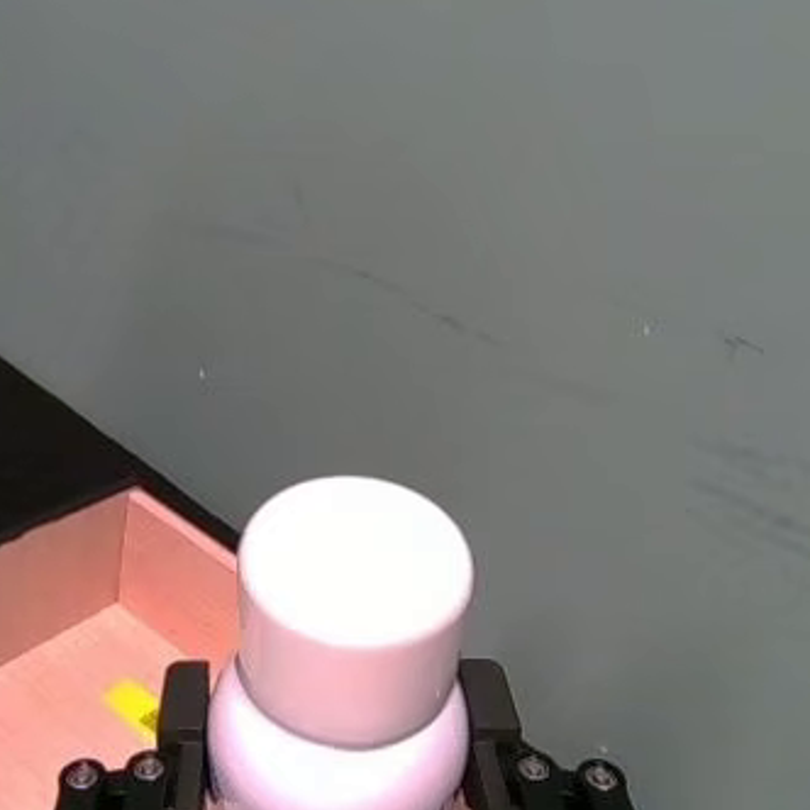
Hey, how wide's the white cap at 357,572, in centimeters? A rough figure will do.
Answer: 3 cm
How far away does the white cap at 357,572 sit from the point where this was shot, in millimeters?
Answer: 131 mm
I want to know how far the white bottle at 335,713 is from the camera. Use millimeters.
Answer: 128 mm
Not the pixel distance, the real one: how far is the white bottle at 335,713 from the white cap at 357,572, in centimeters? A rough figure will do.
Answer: 2 cm
